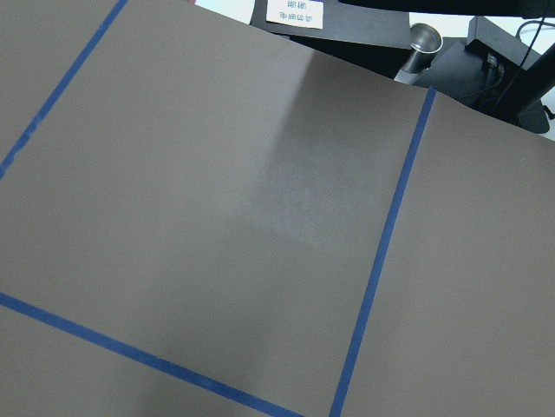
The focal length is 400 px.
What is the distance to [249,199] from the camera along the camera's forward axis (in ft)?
1.428

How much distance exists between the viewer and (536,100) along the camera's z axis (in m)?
0.553

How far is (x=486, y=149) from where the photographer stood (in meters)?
0.486

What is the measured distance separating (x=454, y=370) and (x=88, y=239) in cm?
38.8

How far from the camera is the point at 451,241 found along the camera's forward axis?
442mm

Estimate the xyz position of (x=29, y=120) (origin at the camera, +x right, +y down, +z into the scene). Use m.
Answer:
(-0.273, -0.095, 0.438)

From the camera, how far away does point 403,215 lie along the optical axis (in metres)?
0.447

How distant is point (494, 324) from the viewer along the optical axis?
1.365ft

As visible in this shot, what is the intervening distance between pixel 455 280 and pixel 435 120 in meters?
0.196

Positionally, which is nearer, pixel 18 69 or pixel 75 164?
pixel 75 164

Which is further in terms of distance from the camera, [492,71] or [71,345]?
[492,71]

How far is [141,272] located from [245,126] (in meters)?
0.197

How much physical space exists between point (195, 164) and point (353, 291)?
0.711 feet

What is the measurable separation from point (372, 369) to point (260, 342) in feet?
0.366

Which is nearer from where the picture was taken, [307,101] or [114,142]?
[114,142]

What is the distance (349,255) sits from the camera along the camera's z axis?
0.426m

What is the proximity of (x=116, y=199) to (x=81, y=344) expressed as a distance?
5.67 inches

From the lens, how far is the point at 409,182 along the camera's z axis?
1.515 feet

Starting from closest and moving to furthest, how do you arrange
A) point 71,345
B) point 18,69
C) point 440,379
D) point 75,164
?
point 71,345, point 440,379, point 75,164, point 18,69

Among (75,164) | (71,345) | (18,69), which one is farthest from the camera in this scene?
(18,69)

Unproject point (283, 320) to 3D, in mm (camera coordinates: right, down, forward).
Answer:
(4, 111, 396)

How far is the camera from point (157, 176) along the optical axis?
1.418 feet

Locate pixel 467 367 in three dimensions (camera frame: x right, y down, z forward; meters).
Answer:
(0.188, 0.160, 0.398)
